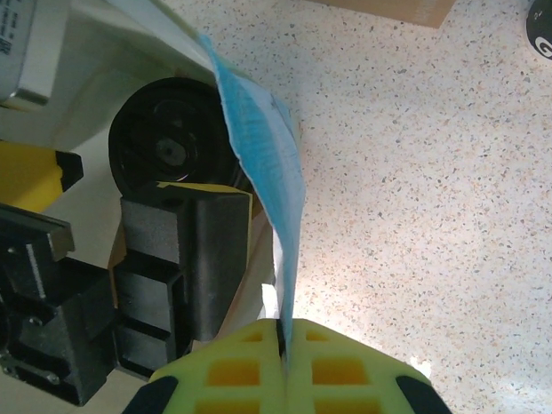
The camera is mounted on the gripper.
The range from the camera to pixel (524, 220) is 11.7 in.
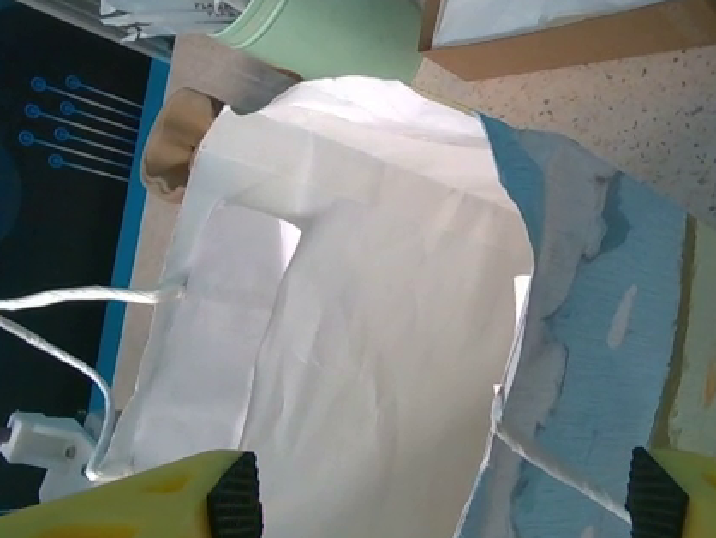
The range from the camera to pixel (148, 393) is 9.6 in.
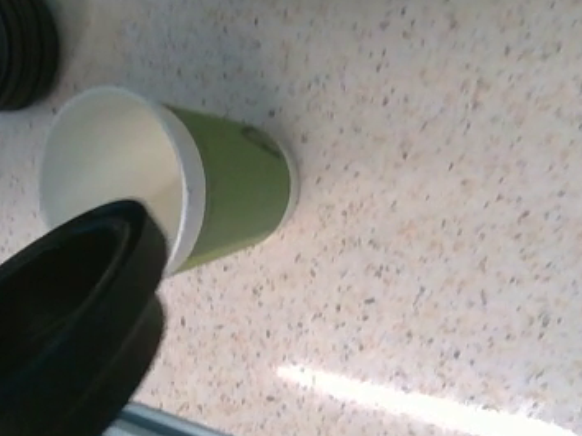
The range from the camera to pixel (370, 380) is 12.9 in.
